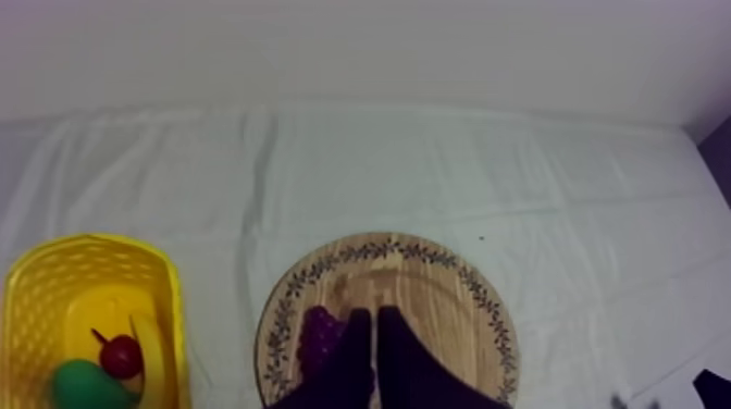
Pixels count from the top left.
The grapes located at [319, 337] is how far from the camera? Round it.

Depth: 46 centimetres.

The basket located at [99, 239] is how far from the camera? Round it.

Depth: 37 centimetres.

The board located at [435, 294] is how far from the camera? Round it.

Depth: 53 centimetres.

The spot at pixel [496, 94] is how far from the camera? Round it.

Depth: 70 centimetres.

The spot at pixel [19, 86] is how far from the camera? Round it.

Depth: 46 centimetres.

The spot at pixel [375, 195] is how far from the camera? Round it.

Depth: 59 centimetres.

